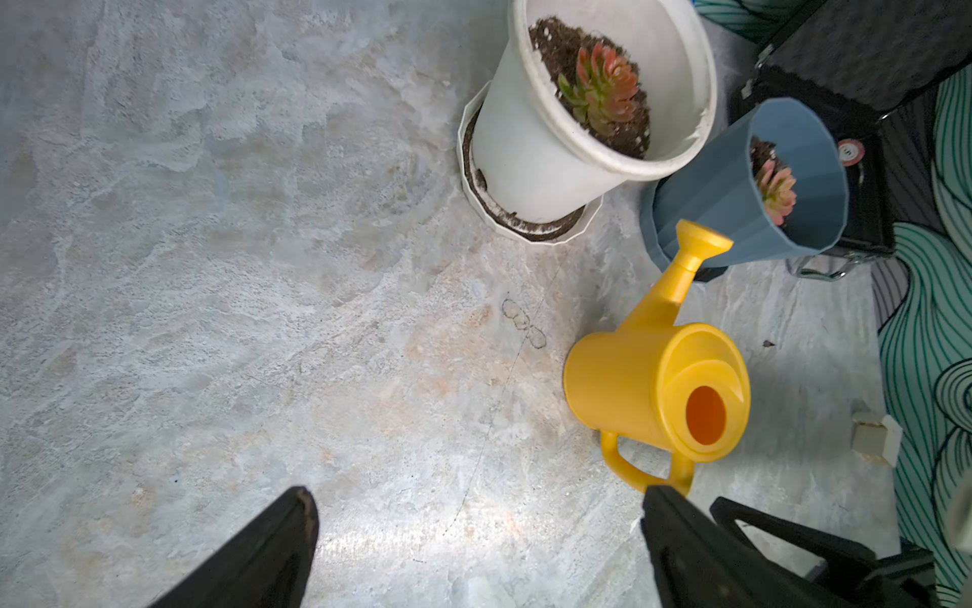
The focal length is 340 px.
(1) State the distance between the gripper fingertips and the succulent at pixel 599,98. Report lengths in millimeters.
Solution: 274 millimeters.
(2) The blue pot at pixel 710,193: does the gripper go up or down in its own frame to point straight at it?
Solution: Up.
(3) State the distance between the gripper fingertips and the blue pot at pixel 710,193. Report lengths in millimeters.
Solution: 350 millimeters.
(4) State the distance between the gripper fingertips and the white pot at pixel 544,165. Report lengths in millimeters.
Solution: 219 millimeters.
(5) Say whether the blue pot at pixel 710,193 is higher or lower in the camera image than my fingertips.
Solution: Higher.
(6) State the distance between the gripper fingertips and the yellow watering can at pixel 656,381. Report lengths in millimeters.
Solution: 189 millimeters.
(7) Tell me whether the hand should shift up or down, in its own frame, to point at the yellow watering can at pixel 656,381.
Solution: Down.
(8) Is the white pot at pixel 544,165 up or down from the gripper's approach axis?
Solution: Up.
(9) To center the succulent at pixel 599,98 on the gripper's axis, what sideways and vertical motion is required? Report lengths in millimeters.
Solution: Right 91 millimeters; up 105 millimeters.
